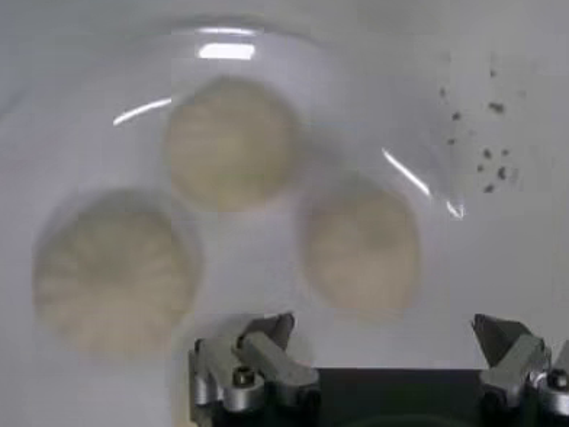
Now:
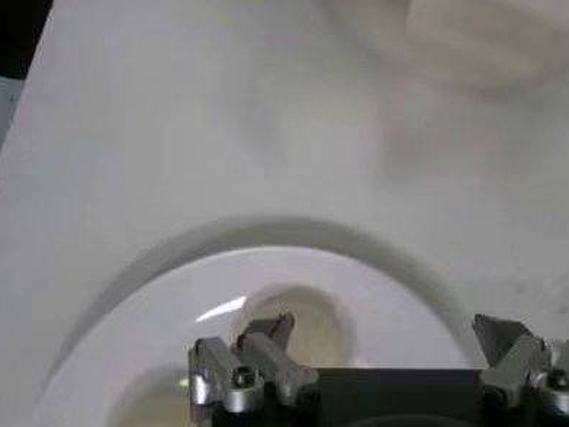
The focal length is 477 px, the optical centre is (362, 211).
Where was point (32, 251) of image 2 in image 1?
out of view
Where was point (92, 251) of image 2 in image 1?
out of view
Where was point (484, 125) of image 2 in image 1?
out of view
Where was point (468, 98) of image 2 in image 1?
out of view
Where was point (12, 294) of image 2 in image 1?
out of view
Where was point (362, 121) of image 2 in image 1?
out of view
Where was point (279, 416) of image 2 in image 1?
on the gripper
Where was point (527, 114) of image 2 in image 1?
out of view
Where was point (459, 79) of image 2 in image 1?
out of view
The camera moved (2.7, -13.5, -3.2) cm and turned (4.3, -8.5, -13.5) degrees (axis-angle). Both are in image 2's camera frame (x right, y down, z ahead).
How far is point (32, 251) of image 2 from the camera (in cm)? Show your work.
Match in image 1: out of view, so can't triangulate
Depth by eye ≈ 32.4 cm
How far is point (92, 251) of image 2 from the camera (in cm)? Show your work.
Match in image 1: out of view, so can't triangulate
Depth by eye ≈ 33.1 cm
